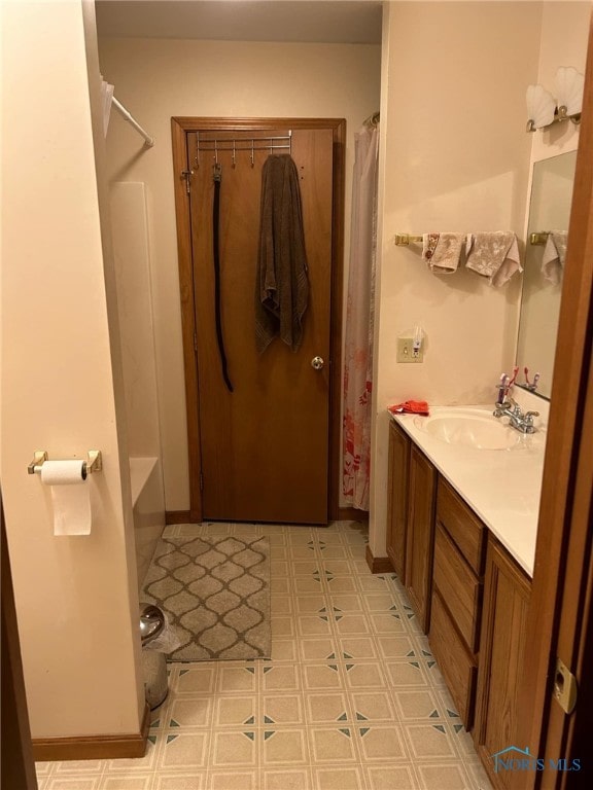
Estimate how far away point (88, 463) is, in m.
1.533
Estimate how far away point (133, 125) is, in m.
2.605
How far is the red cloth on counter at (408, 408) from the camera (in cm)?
249.4
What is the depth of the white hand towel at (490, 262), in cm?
237.3
